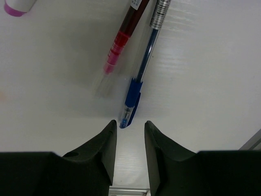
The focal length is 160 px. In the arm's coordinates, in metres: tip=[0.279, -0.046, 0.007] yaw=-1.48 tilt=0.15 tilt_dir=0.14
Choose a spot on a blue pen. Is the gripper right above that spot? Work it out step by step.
Blue pen: pixel (140, 81)
Spot straight below the gripper: (130, 111)
Offset right in the picture ≈ 0.009 m
Offset up in the picture ≈ 0.033 m
Picture right, in the arm's axes = (cos(yaw), sin(yaw)) = (cos(-1.48), sin(-1.48)) = (0.091, -0.996)
Picture up, in the arm's axes = (-sin(yaw), cos(yaw)) = (0.996, 0.091)
Move = offset right × picture right + offset up × picture up = 0.009 × (0.091, -0.996) + 0.033 × (0.996, 0.091) = (0.034, -0.006) m
New position = tip + move = (0.279, -0.046) + (0.034, -0.006) = (0.313, -0.052) m
Distance to move = √(0.034² + (-0.006)²) = 0.035 m
Lined up (within 0.02 m)? 0.035 ≥ 0.02, so no
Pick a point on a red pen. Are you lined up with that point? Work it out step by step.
Red pen: pixel (123, 39)
Spot straight below the gripper: (130, 111)
Offset right in the picture ≈ -0.005 m
Offset up in the picture ≈ 0.072 m
Picture right, in the arm's axes = (cos(yaw), sin(yaw)) = (cos(-1.48), sin(-1.48)) = (0.091, -0.996)
Picture up, in the arm's axes = (-sin(yaw), cos(yaw)) = (0.996, 0.091)
Move = offset right × picture right + offset up × picture up = -0.005 × (0.091, -0.996) + 0.072 × (0.996, 0.091) = (0.071, 0.012) m
New position = tip + move = (0.279, -0.046) + (0.071, 0.012) = (0.350, -0.034) m
Distance to move = √(0.071² + 0.012²) = 0.072 m
Lined up (within 0.02 m)? 0.072 ≥ 0.02, so no
